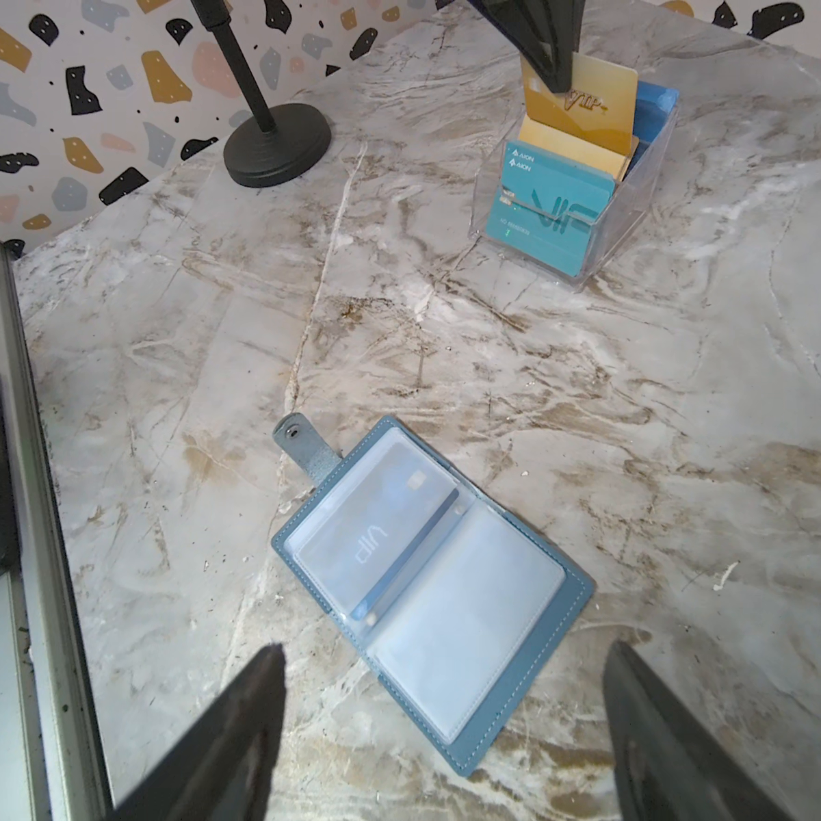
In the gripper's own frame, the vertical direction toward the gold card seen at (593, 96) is up.
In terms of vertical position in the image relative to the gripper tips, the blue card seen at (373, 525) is further up.
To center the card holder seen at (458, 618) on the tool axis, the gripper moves 0.9cm to the right and 11.0cm down.
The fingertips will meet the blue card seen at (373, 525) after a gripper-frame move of 3.8cm to the left, 9.0cm down and 14.7cm forward.
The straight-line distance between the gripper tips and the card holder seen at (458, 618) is 15.1cm.
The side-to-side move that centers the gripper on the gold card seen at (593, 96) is 9.9cm to the right.
